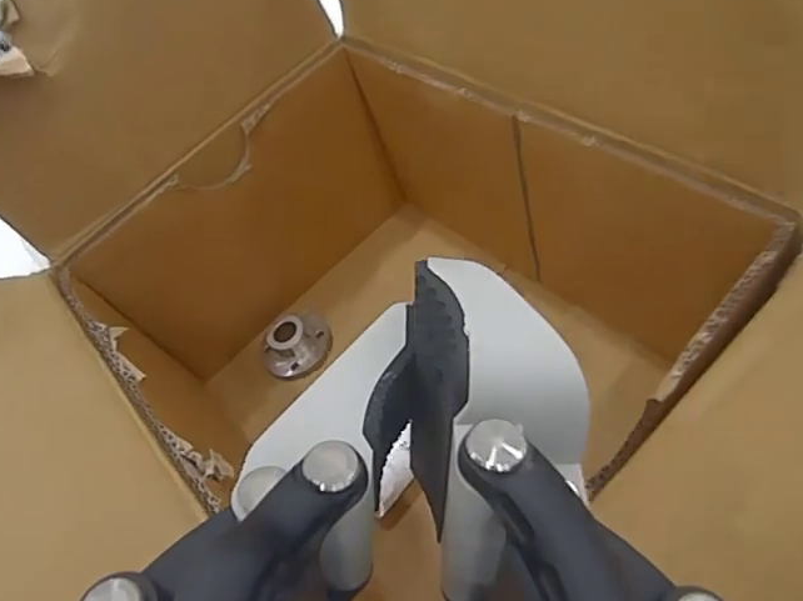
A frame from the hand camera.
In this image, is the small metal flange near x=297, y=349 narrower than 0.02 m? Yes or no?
No
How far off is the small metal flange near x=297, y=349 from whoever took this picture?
0.434 m, roughly.
